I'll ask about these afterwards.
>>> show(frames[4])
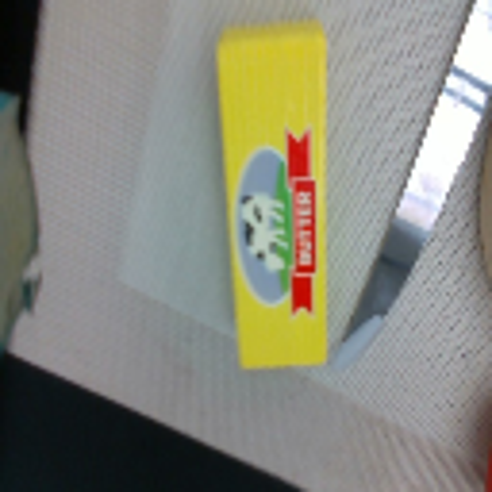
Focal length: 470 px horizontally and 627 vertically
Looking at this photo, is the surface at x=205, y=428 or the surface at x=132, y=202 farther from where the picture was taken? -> The surface at x=205, y=428.
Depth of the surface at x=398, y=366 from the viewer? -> ~0.221 metres.
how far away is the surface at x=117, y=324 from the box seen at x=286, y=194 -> ~0.084 metres.
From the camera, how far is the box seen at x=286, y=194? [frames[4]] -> ~0.172 metres.
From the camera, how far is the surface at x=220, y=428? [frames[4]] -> ~0.220 metres.
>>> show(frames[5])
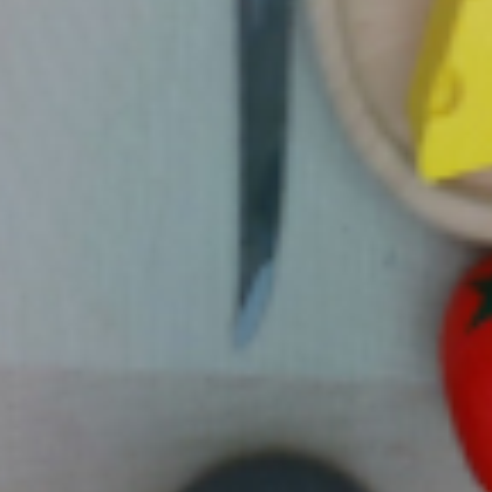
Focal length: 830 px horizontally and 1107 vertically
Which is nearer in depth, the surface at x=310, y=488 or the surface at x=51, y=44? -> The surface at x=51, y=44.
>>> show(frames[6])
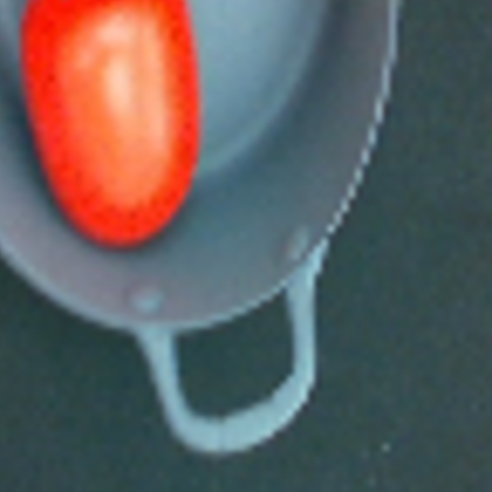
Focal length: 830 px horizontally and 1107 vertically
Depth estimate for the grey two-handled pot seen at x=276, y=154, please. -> ~0.243 metres.
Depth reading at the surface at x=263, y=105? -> ~0.245 metres.
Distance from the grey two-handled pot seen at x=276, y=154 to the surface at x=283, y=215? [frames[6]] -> ~0.015 metres.
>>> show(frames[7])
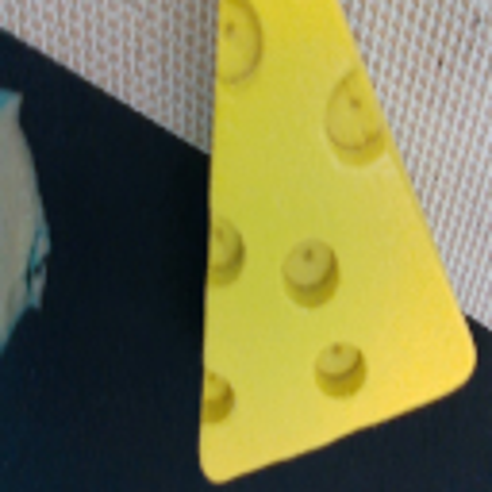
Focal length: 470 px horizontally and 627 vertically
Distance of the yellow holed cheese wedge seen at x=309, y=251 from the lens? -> ~0.074 metres.
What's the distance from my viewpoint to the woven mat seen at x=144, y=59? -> ~0.086 metres.
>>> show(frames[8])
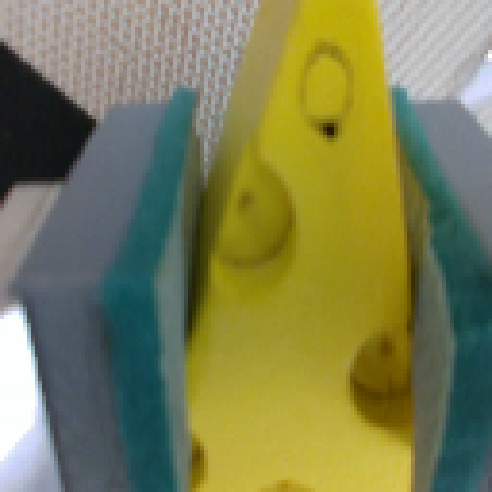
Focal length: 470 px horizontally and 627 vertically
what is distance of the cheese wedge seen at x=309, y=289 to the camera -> ~0.062 metres.
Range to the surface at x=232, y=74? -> ~0.109 metres.
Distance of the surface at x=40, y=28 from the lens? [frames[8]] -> ~0.105 metres.
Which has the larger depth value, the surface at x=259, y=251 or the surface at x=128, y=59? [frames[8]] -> The surface at x=128, y=59.
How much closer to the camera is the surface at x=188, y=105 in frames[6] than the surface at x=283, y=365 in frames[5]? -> 0.057 metres.
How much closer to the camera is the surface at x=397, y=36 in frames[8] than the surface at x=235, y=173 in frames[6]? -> 0.139 metres.
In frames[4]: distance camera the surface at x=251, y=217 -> ~0.174 metres.
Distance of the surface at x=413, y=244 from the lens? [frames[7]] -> ~0.072 metres.
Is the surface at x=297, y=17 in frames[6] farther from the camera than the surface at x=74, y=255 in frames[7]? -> Yes.
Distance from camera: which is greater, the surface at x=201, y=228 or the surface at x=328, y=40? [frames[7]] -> The surface at x=201, y=228.
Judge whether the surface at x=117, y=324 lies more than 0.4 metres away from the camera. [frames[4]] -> No.
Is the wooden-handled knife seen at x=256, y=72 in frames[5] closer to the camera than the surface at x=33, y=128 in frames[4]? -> No.
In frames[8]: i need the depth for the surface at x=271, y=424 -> ~0.068 metres.
